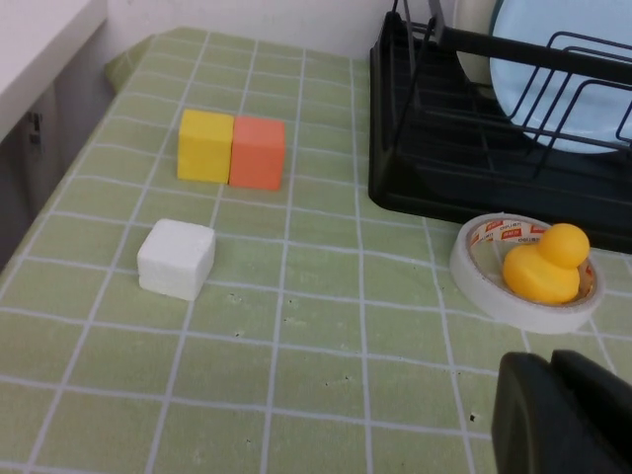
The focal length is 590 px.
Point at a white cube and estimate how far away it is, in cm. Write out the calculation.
Pixel: (176, 259)
Edge pixels: (139, 249), (212, 267)
Size in the image = sqrt((212 - 139)^2 + (267 - 249)^2) = 75 px
True size: about 4.3 cm
Depth = focal length * true size / size in the image = 590 * 4.3 / 75 = 33.8 cm
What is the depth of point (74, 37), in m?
0.57
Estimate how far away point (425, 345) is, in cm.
33.2
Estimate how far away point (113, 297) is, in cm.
32.5
